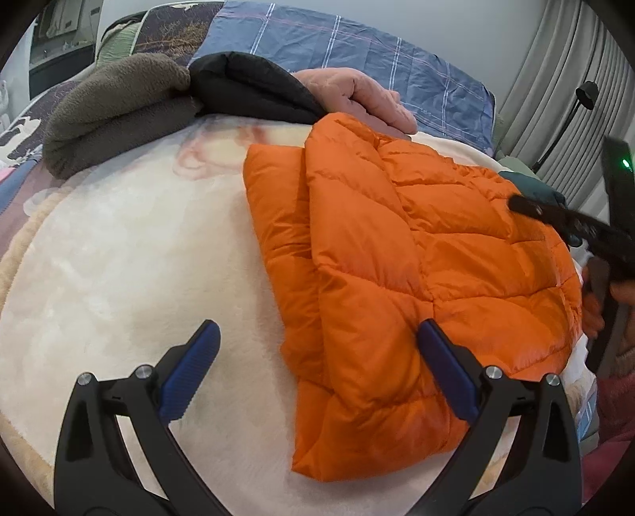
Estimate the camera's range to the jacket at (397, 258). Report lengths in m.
0.116 m
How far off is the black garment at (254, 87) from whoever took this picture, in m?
0.284 m
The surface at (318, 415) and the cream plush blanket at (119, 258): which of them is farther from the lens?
the cream plush blanket at (119, 258)
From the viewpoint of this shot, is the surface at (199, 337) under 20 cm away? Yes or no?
yes
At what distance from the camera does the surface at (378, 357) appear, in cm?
8.3 cm
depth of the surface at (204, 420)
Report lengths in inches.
3.4 in
